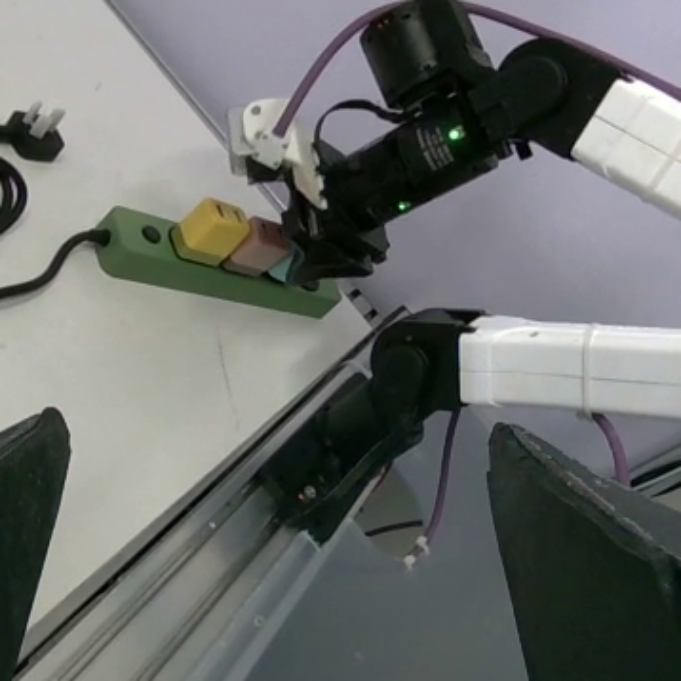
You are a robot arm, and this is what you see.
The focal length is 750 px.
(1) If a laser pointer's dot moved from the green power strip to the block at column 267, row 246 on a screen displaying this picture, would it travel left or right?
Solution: right
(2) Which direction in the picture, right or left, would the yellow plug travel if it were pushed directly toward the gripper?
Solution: right
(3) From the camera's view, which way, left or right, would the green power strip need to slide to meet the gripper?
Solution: right
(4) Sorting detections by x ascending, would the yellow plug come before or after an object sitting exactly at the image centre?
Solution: before
